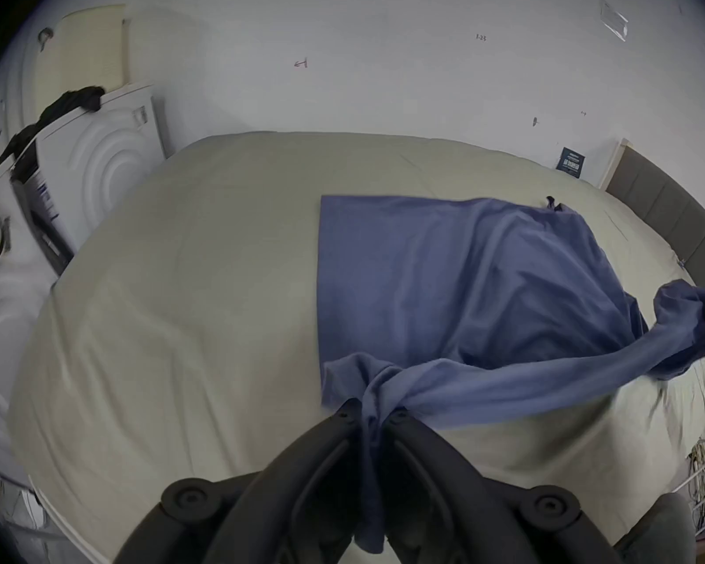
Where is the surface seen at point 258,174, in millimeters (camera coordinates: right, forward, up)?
(-210, 501, 238)

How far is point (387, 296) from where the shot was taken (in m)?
0.269

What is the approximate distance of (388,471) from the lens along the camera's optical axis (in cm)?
7.5

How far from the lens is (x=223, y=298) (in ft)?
0.881

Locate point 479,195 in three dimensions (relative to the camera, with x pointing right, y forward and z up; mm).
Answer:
(268, 472, 190)

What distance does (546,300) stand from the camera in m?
0.256

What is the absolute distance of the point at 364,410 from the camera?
9.6 centimetres

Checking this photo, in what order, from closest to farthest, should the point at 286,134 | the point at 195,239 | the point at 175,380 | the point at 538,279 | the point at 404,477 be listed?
the point at 404,477
the point at 175,380
the point at 538,279
the point at 195,239
the point at 286,134

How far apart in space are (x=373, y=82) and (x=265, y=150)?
485mm

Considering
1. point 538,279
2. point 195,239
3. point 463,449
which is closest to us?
point 463,449

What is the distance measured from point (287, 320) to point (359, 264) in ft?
0.359

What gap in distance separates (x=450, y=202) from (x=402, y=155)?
29.1 centimetres

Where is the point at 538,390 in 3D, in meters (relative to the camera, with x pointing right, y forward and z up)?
(0.129, 0.131, -0.075)

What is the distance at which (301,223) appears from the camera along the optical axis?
0.368 m

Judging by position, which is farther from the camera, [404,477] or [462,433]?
[462,433]

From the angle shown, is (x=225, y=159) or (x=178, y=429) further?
(x=225, y=159)

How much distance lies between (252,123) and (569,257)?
1.100 meters

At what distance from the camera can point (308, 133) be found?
77.2 cm

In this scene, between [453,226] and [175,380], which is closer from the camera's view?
[175,380]

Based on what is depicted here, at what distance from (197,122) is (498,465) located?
4.349ft

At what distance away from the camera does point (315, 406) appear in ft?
0.635

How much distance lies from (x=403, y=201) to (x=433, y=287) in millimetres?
192

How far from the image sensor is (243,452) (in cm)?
16.2
